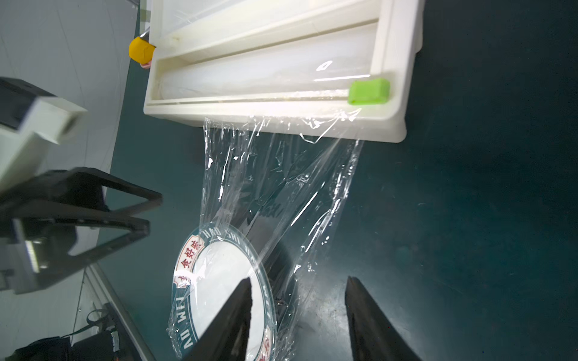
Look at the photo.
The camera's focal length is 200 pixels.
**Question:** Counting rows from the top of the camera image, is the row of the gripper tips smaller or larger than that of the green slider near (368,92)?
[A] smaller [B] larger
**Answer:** B

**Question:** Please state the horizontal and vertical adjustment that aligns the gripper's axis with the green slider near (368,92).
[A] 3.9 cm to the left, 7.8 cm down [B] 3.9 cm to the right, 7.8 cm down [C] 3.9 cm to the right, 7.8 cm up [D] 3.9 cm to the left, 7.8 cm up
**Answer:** C

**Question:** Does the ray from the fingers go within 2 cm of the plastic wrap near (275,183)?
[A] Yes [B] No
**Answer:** B

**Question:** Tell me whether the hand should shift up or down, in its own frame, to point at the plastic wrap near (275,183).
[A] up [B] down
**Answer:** B

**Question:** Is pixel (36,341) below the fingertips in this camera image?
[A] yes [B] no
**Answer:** A

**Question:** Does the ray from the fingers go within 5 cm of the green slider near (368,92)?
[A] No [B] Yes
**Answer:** A

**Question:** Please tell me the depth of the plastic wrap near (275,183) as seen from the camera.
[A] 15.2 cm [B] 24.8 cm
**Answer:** B

